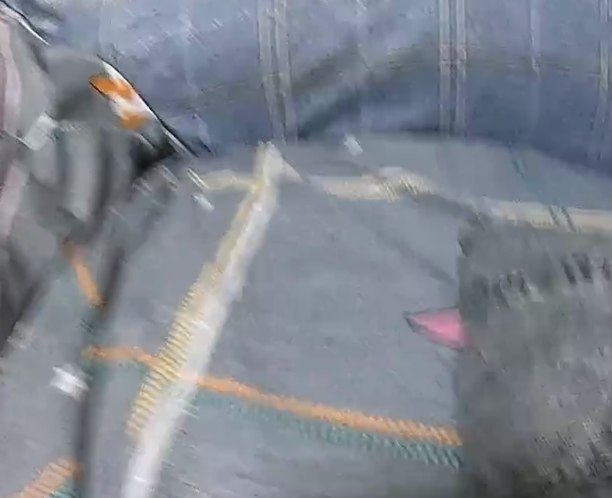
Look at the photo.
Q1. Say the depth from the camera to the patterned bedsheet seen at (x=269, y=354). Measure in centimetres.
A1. It's roughly 22 cm from the lens.

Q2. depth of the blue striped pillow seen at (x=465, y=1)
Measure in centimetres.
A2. I'd estimate 40 cm.

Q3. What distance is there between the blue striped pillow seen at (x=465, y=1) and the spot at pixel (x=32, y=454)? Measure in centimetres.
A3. Approximately 47 cm.

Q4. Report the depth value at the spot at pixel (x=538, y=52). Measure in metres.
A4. 0.40 m or so.

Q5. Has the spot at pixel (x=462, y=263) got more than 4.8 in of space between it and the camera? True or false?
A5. True

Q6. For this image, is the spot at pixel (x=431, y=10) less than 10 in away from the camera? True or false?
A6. False

